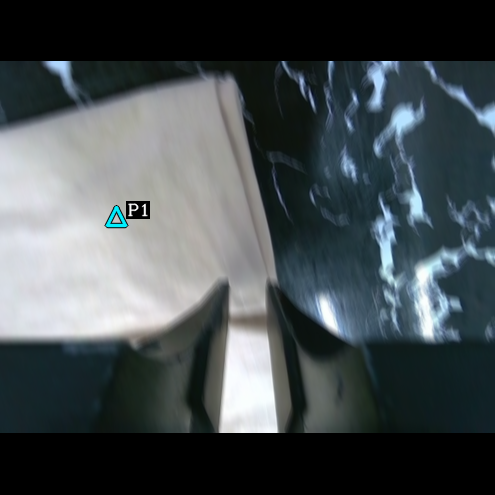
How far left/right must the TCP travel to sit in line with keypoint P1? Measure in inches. left by 2.4 in
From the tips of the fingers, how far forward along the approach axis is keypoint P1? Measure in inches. about 0.8 in
